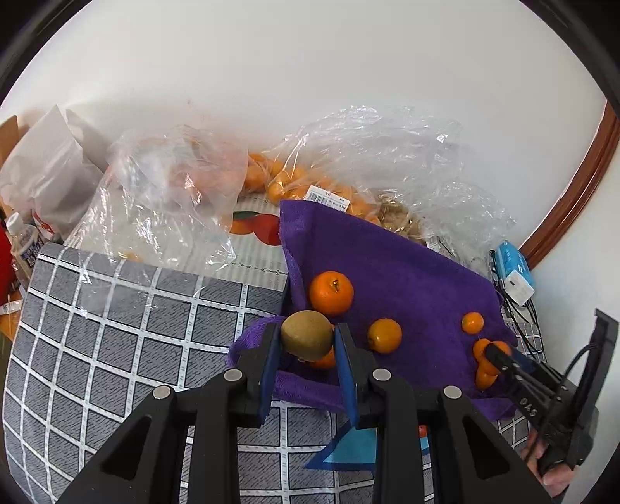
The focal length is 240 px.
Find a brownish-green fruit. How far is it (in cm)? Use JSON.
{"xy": [306, 331], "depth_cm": 10.9}
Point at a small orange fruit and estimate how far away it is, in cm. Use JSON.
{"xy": [330, 291], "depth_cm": 20.7}
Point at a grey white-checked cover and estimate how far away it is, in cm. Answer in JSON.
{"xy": [145, 345], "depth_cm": 15.7}
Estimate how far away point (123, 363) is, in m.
0.140
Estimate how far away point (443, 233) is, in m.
0.324
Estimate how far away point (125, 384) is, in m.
0.132
